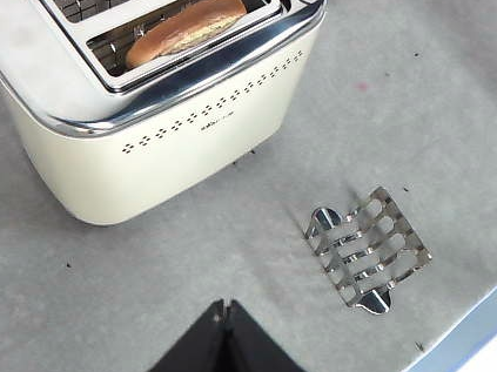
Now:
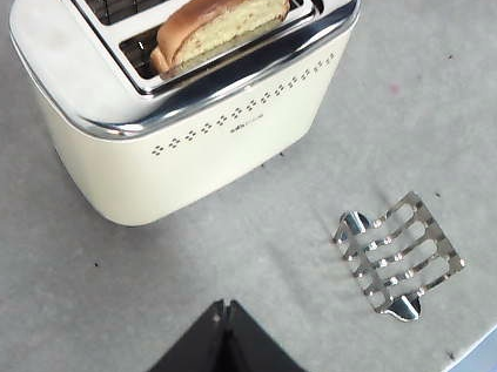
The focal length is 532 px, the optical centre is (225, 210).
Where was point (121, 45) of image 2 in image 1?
[89, 42]
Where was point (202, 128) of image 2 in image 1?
[172, 125]
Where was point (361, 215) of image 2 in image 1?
[332, 211]
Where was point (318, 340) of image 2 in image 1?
[292, 335]
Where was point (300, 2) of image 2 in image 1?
[267, 0]
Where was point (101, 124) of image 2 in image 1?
[70, 123]
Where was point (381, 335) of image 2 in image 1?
[353, 328]
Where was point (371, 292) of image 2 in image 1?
[343, 287]
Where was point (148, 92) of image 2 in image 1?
[117, 89]
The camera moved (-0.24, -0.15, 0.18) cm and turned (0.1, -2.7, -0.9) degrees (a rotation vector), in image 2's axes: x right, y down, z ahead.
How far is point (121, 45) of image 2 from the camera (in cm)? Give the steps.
In image 1: (89, 42)
Lens distortion: small
With the camera's turn undone = (89, 42) rotated by (-0.1, 2.7, 0.9) degrees = (118, 43)
Parallax in x = 118 - 121 = -3 px, too small to triangulate
Estimated depth: about 36.8 cm
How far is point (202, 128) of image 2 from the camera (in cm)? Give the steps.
In image 1: (172, 125)
Lens distortion: small
With the camera's turn undone = (172, 125) rotated by (-0.1, 2.7, 0.9) degrees = (199, 126)
Parallax in x = 199 - 202 = -3 px, too small to triangulate
Estimated depth: about 38.4 cm
